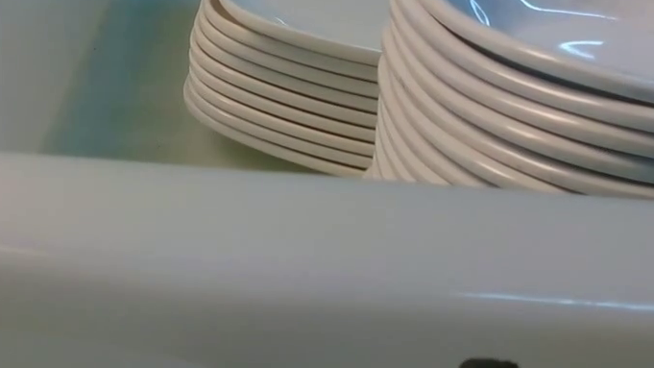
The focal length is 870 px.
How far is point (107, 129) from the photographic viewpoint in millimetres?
438

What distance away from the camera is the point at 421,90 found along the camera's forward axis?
22.8 centimetres

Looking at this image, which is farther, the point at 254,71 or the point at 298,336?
the point at 254,71

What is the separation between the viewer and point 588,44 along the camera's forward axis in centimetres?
27.4

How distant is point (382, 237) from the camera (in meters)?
0.132

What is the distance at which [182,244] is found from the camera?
127 millimetres

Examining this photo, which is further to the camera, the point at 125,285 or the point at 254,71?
the point at 254,71

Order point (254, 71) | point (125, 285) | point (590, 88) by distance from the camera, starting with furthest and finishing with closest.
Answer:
1. point (254, 71)
2. point (590, 88)
3. point (125, 285)

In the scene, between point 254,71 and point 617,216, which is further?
point 254,71

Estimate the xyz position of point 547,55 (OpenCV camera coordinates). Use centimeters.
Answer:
(4.9, -2.9, 19.8)

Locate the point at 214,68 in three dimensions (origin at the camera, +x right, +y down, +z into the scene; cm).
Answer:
(-4.7, -4.8, 36.1)

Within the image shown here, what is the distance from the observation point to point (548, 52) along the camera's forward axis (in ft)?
0.651

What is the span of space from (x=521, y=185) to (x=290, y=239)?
9.5 centimetres

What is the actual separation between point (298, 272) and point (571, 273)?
0.040 metres

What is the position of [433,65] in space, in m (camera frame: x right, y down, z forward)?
(0.027, -0.030, 0.222)

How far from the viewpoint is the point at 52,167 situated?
140 millimetres

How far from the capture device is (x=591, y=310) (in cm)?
12.4

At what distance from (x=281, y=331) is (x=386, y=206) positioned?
0.027m

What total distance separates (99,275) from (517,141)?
0.382ft

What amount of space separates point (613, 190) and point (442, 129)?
4.5cm

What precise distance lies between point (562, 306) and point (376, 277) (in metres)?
0.026

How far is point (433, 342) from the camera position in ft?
0.412

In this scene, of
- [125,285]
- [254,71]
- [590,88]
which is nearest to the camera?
[125,285]
